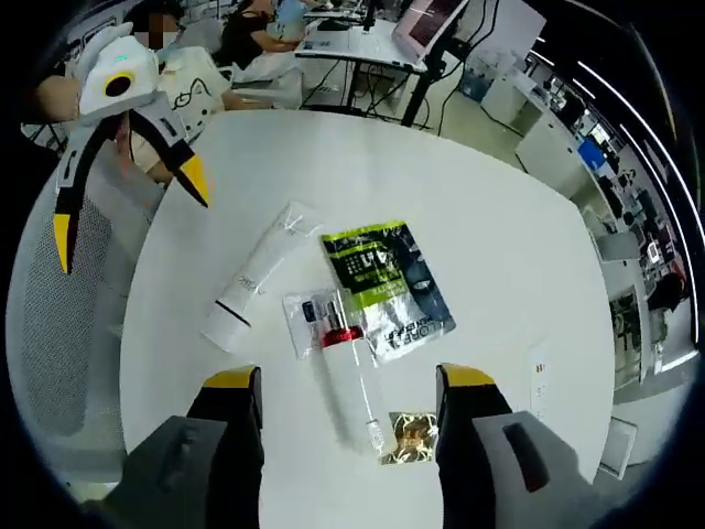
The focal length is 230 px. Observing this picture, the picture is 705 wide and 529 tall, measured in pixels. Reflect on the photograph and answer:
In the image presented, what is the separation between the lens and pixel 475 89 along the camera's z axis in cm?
233.8

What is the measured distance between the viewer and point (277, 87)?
110.9 centimetres

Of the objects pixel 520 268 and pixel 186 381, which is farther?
pixel 520 268

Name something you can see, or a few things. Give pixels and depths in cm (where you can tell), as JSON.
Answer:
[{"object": "small clear packet", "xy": [308, 320]}, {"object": "little gold foil packet", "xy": [411, 432], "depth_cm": 20.1}, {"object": "red band", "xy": [343, 335]}]

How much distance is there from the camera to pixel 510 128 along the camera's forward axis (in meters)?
2.354

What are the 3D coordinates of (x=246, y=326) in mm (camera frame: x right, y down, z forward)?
(-95, 57, 197)

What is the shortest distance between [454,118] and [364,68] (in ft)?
3.726

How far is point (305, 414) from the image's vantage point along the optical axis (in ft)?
0.640

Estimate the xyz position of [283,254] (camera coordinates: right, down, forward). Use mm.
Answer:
(-68, -12, 238)

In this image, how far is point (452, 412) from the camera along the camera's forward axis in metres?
0.066

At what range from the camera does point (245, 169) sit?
30.1cm

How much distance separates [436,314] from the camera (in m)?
0.260

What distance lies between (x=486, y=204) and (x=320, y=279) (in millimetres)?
339

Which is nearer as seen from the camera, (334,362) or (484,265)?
(334,362)

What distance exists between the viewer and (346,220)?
295 millimetres

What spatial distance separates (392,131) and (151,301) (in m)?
0.492

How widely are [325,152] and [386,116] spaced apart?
1.759 metres

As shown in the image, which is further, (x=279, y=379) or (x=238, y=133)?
(x=238, y=133)
